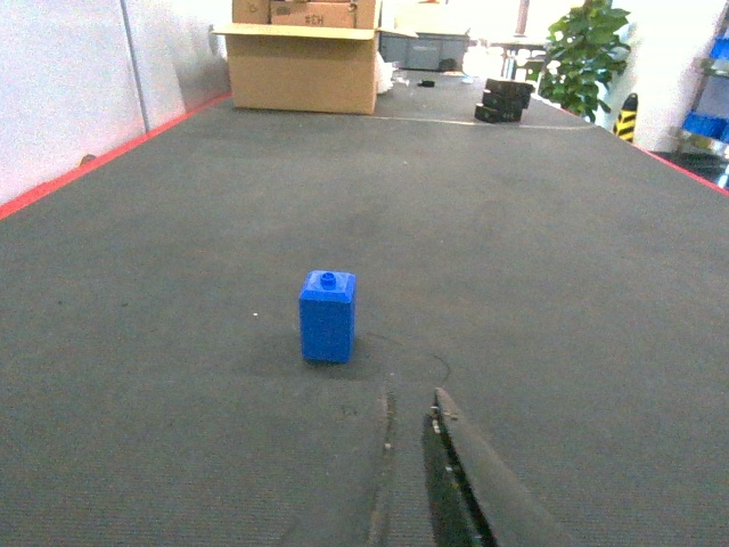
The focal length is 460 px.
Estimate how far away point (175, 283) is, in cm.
54.0
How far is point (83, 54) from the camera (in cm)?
92.5
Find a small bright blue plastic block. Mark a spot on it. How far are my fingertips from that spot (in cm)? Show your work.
Where the fingertips would meet: pixel (413, 388), depth: about 10.0 cm
Small bright blue plastic block: pixel (327, 299), depth: about 39.1 cm
Ahead = object depth - fingertip depth = 39.1 - 10.0 = 29.1 cm
Right of the fingertips: about -4.8 cm
Down from the fingertips: about -1.0 cm
Straight-line distance = sqrt(ahead^2 + right^2 + down^2) = sqrt(29.1^2 + (-4.8)^2 + (-1.0)^2) = 29.5 cm
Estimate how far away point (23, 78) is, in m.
0.78
